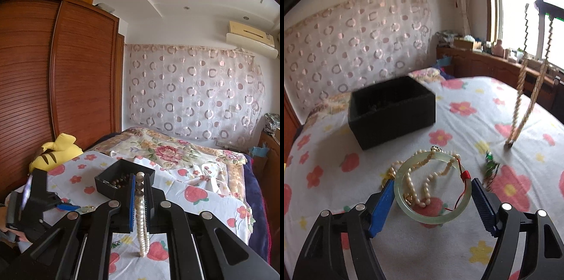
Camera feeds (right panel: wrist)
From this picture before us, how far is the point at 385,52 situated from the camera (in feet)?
5.150

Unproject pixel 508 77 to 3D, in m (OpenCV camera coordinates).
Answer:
(0.848, -0.662, 1.050)

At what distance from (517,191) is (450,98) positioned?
0.766 ft

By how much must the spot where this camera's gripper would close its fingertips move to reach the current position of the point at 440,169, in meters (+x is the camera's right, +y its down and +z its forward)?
(0.011, -0.005, 0.030)

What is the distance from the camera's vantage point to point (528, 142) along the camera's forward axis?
0.177m

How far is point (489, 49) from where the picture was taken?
131.9 centimetres

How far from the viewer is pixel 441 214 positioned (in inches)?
4.67

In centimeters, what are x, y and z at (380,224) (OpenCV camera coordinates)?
(-2.8, 5.2, 6.7)

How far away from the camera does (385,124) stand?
17.9 cm

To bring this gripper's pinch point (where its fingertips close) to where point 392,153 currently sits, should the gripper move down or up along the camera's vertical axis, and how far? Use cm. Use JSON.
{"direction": "up", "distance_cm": 2.3}

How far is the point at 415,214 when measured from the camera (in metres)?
0.098

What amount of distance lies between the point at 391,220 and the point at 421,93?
7.83 inches

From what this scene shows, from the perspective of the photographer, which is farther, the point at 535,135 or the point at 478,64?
the point at 478,64

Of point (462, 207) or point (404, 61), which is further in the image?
point (404, 61)

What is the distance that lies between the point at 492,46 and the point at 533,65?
1.871ft

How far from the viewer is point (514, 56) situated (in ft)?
3.254

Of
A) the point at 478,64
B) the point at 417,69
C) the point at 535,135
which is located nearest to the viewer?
the point at 535,135

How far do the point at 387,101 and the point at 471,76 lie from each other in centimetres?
160.0

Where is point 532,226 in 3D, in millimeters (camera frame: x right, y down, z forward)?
(62, 50, 45)

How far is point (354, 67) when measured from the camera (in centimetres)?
148.5

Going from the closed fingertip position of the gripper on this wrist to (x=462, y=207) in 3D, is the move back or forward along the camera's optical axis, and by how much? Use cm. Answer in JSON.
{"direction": "back", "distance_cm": 3.3}

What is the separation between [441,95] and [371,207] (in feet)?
0.936

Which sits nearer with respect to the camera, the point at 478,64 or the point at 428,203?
the point at 428,203

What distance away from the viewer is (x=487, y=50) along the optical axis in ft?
4.415

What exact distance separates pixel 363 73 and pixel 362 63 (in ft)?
0.508

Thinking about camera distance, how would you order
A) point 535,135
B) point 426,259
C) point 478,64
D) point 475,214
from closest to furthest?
point 426,259 < point 475,214 < point 535,135 < point 478,64

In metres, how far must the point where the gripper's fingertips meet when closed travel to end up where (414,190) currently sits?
0.026
